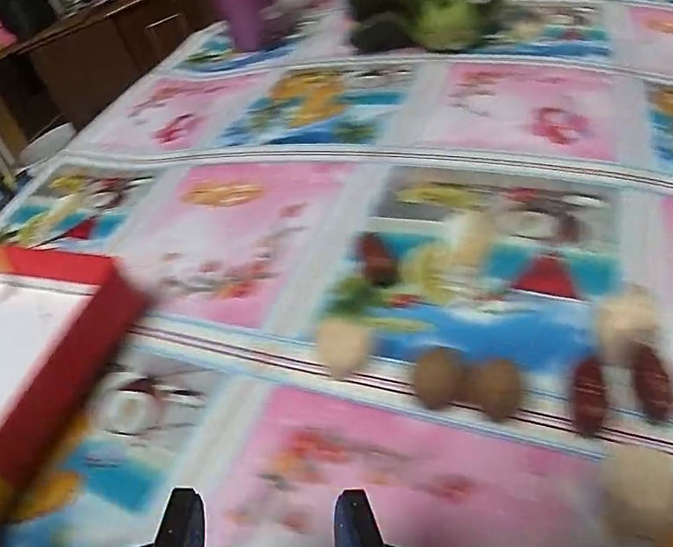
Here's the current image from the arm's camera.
**What is the distance between the camera and the patterned tablecloth at x=451, y=473 in cm? Leave out the unit.**
16.3

**how far apart the patterned tablecloth at x=451, y=473 and pixel x=342, y=474
Use cm. Leave out the unit.**
3.6

**In this picture, how far from the camera is pixel x=490, y=114 in cm? Leave out the unit.**
31.9

**Which is at less depth: pixel x=45, y=138 or pixel x=183, y=540?**
pixel x=183, y=540

**which one closer to camera, pixel x=276, y=369 or pixel x=342, y=474?**
pixel x=342, y=474

**Which is nearer to the camera, would you say: pixel x=17, y=30 or pixel x=407, y=332?**
pixel x=407, y=332

